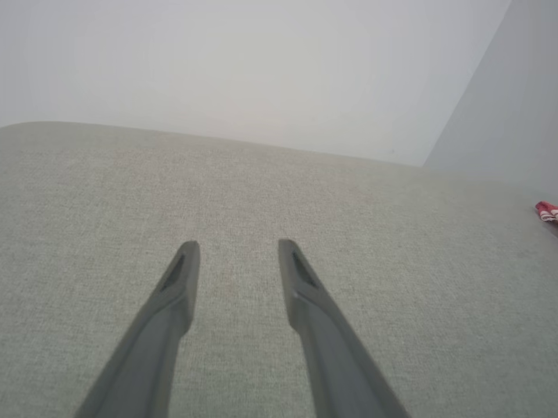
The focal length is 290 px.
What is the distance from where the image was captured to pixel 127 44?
536mm

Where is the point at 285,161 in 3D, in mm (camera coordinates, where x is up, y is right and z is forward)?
(72, 8, 426)

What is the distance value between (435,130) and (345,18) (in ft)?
1.190

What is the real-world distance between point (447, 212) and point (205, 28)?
1.774 feet

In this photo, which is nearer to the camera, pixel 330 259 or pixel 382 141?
pixel 330 259

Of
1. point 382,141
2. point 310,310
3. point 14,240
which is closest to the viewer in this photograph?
point 310,310

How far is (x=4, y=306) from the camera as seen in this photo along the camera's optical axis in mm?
174

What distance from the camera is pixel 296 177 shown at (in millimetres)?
386

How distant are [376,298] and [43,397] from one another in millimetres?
246

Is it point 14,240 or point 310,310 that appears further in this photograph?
point 14,240

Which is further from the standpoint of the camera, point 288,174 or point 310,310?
point 288,174

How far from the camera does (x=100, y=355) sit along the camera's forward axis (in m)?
0.171

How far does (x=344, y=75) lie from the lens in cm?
63.9

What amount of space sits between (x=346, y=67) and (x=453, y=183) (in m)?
0.331

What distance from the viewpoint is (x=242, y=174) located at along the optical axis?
36.8cm

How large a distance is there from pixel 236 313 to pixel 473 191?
442mm

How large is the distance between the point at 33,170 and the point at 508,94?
95.3 cm

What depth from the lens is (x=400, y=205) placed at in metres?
0.381

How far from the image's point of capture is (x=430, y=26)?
1.965ft

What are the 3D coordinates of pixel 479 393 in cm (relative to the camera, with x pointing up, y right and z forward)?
(-13.3, 14.3, 21.9)

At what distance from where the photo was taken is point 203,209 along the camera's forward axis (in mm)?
293

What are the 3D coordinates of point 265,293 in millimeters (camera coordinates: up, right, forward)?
(-68, -11, 232)

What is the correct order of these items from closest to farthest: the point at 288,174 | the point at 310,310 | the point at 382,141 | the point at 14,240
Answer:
the point at 310,310, the point at 14,240, the point at 288,174, the point at 382,141
